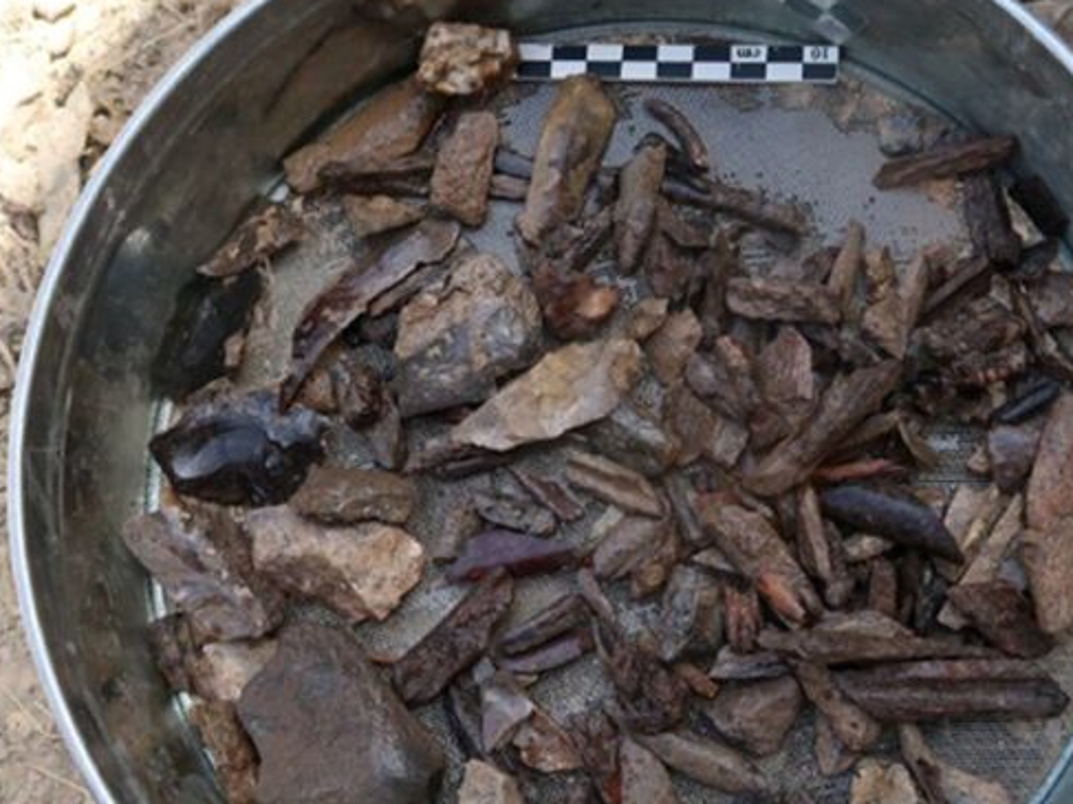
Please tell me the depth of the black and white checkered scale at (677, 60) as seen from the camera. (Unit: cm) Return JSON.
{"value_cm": 56.5}
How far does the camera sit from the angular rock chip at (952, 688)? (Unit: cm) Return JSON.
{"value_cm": 51.8}
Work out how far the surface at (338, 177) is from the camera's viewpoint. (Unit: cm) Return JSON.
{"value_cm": 55.1}
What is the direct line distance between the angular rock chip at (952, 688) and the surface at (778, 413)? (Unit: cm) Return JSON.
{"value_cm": 9.4}
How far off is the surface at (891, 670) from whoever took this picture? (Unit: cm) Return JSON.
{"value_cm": 51.9}
